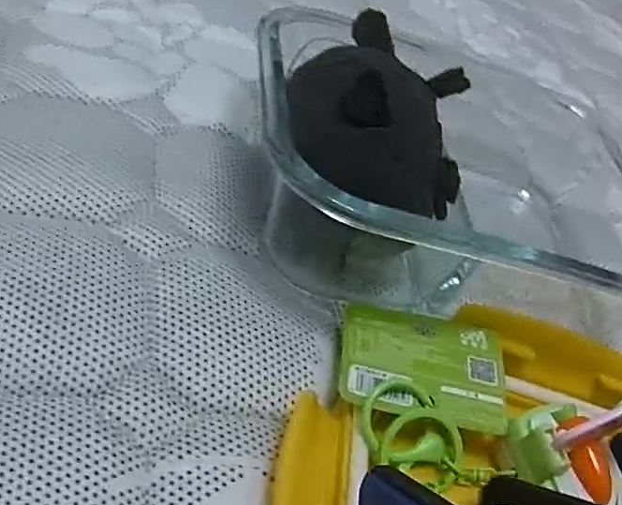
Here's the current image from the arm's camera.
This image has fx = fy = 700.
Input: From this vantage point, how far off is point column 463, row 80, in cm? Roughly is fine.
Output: It's roughly 29 centimetres from the lens.
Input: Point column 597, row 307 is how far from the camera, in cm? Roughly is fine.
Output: I'd say 33 centimetres.
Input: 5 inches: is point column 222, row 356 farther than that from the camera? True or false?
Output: True
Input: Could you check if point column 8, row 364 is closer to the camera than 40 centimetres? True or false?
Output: True
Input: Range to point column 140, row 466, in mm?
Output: About 188 millimetres.
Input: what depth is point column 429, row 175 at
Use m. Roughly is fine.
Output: 0.24 metres from the camera.
